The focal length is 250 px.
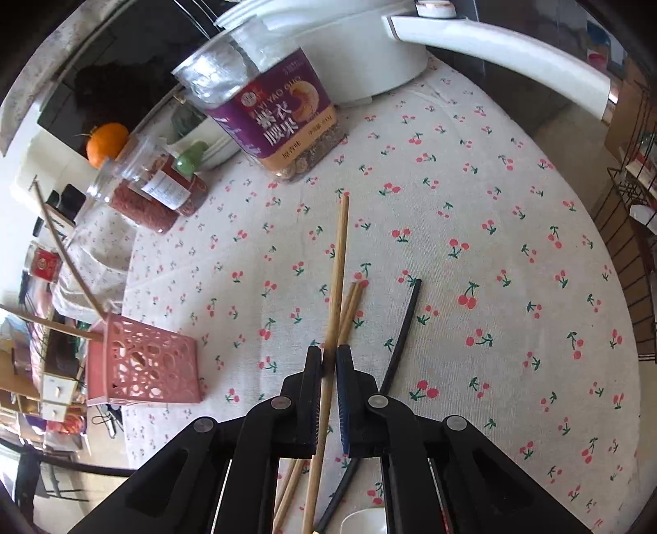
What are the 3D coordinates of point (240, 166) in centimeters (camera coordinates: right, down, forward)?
(-11.7, -15.8, 28.4)

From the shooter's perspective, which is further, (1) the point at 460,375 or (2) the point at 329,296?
(2) the point at 329,296

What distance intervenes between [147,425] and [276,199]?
1.039 feet

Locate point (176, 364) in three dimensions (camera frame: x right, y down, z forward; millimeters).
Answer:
(-139, 69, 191)

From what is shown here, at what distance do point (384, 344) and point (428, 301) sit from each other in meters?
0.04

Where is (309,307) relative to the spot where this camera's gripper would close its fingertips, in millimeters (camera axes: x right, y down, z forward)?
(-16, -23, 57)

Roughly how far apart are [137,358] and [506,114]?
411mm

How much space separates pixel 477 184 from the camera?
0.531 ft

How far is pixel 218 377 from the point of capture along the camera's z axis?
0.20 m

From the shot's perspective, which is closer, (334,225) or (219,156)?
(334,225)

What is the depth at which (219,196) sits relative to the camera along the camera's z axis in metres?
0.28

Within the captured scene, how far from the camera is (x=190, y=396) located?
0.623 ft

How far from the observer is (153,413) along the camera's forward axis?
223mm

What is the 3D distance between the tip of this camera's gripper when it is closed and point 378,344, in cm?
4.2

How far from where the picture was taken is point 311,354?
4.44 inches

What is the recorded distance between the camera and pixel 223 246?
246 millimetres

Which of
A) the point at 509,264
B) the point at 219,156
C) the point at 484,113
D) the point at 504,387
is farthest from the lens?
the point at 219,156

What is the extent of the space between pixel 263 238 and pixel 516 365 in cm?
22.7

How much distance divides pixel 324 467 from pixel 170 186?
326 millimetres

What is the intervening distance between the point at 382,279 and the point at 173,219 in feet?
1.02

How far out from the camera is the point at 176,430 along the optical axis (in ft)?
0.66

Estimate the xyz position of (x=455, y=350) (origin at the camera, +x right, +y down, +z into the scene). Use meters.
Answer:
(0.076, 0.038, 0.138)

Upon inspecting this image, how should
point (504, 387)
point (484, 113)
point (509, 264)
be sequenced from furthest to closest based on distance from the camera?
1. point (484, 113)
2. point (509, 264)
3. point (504, 387)

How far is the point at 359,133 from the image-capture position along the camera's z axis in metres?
0.22

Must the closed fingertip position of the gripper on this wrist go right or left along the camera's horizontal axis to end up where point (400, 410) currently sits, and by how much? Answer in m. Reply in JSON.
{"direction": "right", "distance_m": 0.022}

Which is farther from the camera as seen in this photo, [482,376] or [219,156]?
[219,156]

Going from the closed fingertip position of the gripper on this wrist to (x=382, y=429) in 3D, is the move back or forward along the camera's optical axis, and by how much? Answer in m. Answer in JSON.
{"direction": "back", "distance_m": 0.058}
